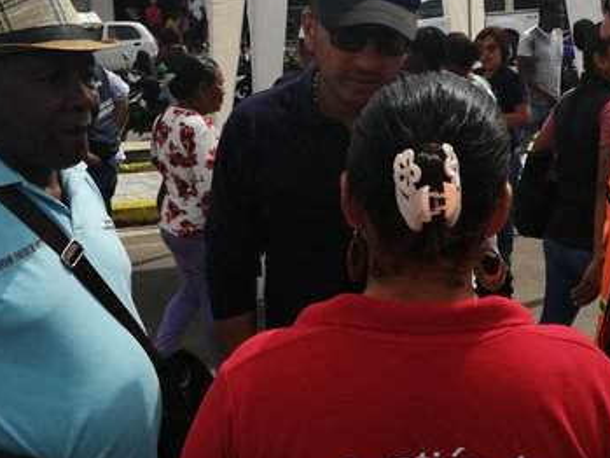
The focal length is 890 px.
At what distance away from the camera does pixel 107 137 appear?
6498mm

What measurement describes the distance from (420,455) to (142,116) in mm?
14266

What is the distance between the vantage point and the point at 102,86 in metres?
6.56

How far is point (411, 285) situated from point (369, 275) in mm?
76

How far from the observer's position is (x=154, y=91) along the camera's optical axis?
38.0ft

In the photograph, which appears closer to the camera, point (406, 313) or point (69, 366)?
point (406, 313)

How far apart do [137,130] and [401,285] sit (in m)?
14.7

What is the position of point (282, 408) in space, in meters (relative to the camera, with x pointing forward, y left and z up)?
(1.10, 0.03, -0.22)

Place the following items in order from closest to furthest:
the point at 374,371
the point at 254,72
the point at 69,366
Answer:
1. the point at 374,371
2. the point at 69,366
3. the point at 254,72

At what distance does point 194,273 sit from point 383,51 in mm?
2996

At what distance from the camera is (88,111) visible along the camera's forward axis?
1789 millimetres

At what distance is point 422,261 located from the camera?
1.13 m

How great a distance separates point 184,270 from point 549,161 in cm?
213

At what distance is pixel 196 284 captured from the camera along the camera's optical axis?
4833 mm

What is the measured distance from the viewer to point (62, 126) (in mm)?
1732

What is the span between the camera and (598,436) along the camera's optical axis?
111 cm

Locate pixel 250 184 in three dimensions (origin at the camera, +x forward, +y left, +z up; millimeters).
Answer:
(2132, 127, 106)

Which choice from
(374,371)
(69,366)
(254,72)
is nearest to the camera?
(374,371)

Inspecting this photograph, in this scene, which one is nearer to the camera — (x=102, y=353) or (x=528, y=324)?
(x=528, y=324)

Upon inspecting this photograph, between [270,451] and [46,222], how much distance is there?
75cm

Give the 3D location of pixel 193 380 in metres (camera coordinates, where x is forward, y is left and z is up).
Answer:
(1.94, 0.24, -0.32)

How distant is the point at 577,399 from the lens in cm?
110
